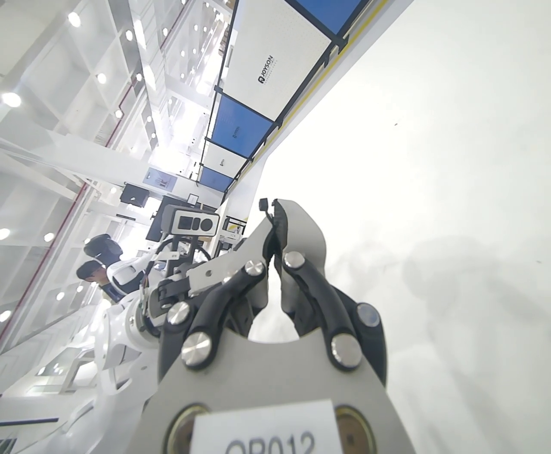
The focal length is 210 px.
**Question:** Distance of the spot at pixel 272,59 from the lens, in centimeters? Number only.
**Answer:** 222

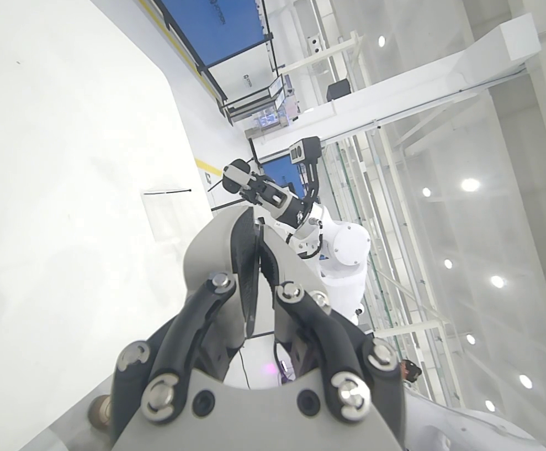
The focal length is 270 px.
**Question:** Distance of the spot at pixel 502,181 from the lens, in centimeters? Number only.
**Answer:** 319

